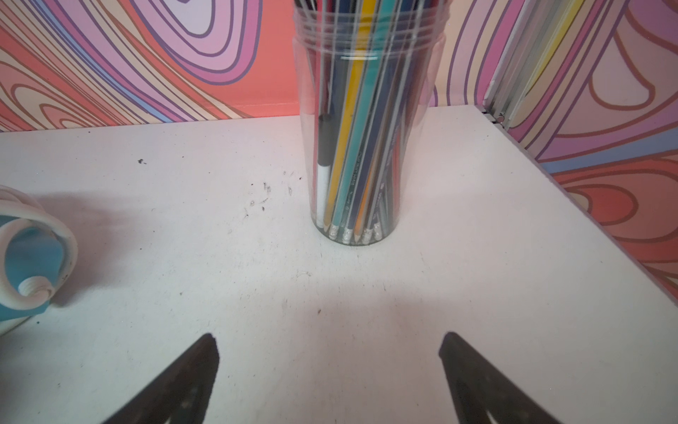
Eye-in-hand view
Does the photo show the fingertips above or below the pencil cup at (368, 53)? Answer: below
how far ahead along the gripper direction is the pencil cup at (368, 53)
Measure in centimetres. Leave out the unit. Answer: 7.0
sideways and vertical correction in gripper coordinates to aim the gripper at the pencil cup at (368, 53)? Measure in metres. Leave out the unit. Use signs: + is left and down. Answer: [-0.018, -0.100]
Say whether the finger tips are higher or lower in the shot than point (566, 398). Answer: higher
